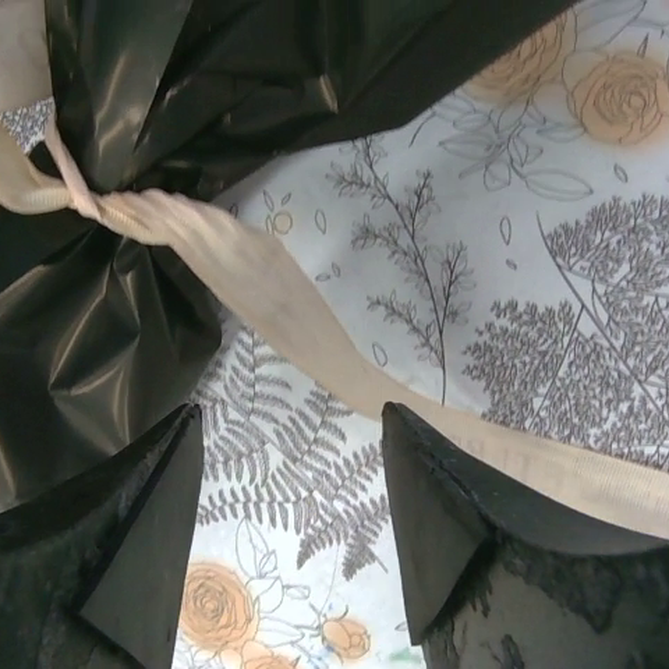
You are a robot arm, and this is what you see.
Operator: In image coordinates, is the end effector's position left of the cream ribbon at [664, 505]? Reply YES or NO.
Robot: YES
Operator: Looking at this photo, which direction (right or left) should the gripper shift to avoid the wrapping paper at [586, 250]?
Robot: left
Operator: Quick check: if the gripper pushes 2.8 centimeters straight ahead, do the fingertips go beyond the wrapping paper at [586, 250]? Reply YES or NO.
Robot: NO
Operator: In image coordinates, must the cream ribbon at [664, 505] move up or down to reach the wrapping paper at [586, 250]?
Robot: up
